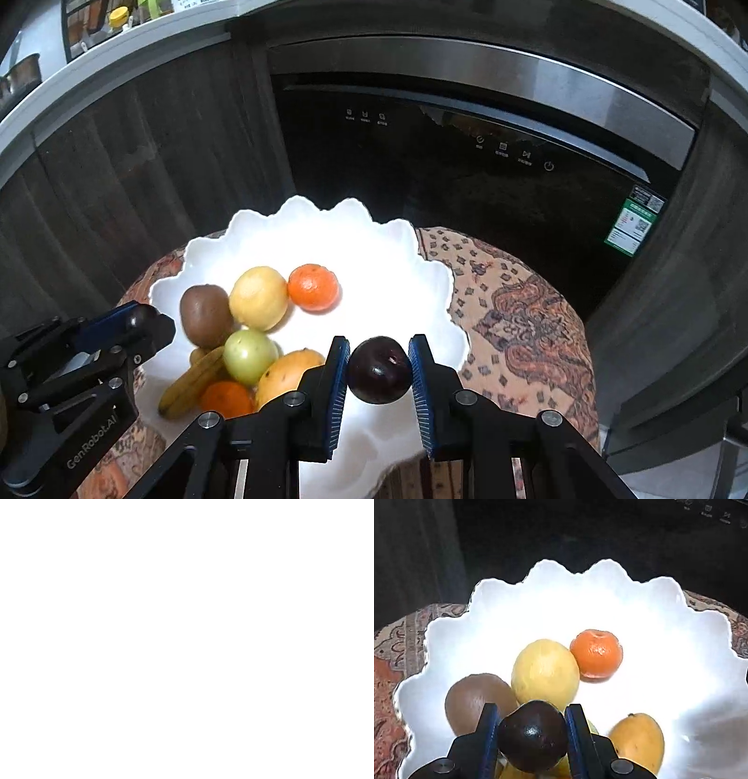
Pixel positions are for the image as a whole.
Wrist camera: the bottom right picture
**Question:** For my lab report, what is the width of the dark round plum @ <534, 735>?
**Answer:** About 28 millimetres

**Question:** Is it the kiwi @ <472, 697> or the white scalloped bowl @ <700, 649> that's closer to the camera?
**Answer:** The kiwi

